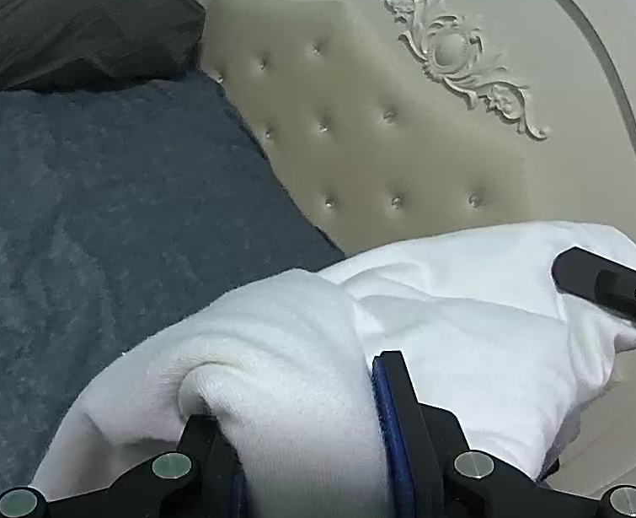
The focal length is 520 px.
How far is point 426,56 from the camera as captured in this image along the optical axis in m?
0.72

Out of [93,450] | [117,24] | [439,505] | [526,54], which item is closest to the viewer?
[439,505]

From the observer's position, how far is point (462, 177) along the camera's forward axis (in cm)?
71.2

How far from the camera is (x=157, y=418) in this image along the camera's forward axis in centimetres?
9.6

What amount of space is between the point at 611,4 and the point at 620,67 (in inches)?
3.29

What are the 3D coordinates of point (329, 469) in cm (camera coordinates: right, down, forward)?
(0.2, 3.6, 8.4)

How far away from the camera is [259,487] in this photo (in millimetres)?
82

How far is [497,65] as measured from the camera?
653 millimetres

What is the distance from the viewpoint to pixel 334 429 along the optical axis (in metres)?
0.09

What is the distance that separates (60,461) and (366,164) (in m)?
0.75

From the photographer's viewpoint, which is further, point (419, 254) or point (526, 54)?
point (526, 54)

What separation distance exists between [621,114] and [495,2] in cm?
23.5

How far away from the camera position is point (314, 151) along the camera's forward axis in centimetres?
87.8

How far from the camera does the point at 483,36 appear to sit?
2.151 ft

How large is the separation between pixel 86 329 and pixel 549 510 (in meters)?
0.59

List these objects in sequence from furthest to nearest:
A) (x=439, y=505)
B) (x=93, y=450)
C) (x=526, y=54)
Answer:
(x=526, y=54) → (x=93, y=450) → (x=439, y=505)

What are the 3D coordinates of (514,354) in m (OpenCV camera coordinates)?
(0.056, 0.028, 0.141)

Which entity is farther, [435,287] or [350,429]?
[435,287]

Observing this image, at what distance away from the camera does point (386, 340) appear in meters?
0.13

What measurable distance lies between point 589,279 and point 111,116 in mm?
845

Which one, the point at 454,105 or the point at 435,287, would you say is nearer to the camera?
the point at 435,287

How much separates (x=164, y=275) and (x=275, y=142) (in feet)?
1.21

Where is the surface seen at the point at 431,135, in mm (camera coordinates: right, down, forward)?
(166, -179, 731)
